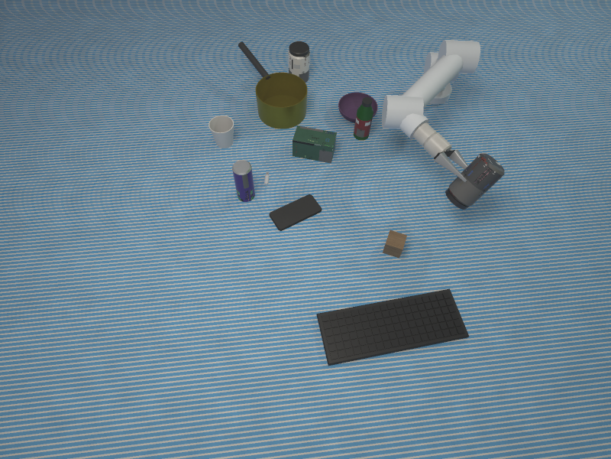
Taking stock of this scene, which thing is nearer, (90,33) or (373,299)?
(373,299)

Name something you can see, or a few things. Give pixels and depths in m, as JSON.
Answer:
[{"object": "box", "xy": [314, 144], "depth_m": 1.321}, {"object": "jar", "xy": [299, 60], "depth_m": 1.479}, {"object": "cube", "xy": [395, 244], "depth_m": 1.168}, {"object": "keyboard", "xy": [390, 327], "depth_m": 1.078}]

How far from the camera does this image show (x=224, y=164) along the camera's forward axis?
1.37 meters

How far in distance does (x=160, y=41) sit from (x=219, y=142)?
62.2 cm

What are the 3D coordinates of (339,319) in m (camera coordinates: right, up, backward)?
(0.085, -0.225, -1.089)

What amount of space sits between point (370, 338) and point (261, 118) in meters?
0.81

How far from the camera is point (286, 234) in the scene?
123.4 cm

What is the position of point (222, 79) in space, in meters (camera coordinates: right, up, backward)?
(-0.301, 0.545, -1.579)

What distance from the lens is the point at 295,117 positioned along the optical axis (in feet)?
4.68

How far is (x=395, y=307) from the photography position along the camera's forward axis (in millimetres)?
1108

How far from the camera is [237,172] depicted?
1.18 metres

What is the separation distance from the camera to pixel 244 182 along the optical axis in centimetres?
120.7

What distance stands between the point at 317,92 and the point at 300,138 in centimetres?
30.7

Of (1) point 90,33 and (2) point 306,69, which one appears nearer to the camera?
(2) point 306,69

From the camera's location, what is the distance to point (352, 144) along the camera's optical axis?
4.663 ft

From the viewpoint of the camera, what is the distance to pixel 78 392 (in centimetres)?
99.7

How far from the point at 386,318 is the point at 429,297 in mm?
131

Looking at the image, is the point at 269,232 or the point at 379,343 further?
the point at 269,232
